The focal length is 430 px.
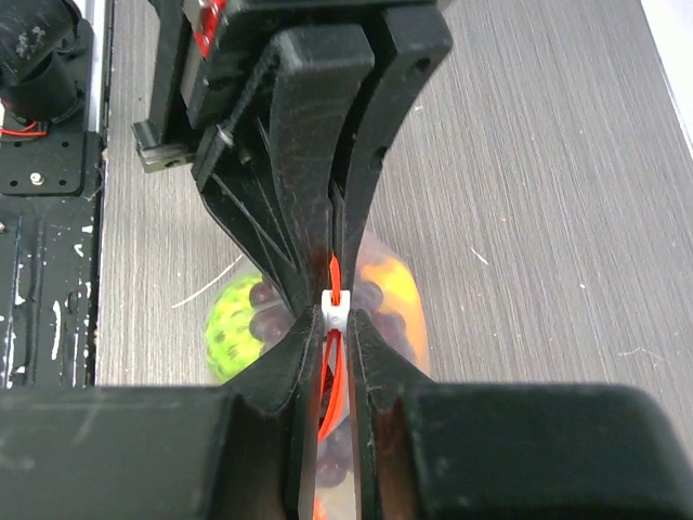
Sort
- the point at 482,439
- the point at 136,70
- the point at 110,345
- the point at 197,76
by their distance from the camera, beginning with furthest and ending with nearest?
the point at 136,70 > the point at 110,345 > the point at 197,76 > the point at 482,439

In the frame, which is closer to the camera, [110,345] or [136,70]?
[110,345]

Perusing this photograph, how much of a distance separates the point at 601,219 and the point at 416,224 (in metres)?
0.229

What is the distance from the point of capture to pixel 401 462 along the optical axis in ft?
0.142

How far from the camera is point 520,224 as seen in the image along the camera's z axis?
0.472 metres

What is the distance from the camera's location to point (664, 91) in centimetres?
56.7

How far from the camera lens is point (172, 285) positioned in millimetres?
392

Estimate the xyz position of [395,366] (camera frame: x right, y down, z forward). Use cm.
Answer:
(1.2, 2.2, 9.1)

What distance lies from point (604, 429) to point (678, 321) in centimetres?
57.1

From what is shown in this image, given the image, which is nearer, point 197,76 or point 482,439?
point 482,439

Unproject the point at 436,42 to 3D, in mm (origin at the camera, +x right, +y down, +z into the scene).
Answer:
(24, -56, 107)

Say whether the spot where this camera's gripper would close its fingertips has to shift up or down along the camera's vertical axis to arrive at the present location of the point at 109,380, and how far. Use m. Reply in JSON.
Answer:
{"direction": "down", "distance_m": 0.081}

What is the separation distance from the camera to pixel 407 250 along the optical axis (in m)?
0.441

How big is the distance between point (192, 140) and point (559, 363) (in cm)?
42.1

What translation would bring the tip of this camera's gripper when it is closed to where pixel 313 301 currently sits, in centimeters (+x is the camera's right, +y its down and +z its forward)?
(-0.8, -0.4, 1.0)

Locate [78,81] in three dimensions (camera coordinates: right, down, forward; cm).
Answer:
(-26.2, -18.3, 42.0)

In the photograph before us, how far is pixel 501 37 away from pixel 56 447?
0.643 metres

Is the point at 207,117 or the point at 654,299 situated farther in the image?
the point at 654,299

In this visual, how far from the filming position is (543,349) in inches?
17.17

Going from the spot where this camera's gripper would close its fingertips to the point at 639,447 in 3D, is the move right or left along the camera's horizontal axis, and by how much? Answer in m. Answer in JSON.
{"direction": "right", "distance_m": 0.024}

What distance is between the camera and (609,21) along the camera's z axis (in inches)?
23.14

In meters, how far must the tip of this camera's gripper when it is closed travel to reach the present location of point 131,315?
0.297

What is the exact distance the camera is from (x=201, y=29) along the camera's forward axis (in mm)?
93

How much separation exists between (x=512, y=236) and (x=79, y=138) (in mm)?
455

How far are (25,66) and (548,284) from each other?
1.689 ft

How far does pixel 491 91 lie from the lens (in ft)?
1.701

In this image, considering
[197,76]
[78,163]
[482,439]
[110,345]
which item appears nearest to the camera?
[482,439]
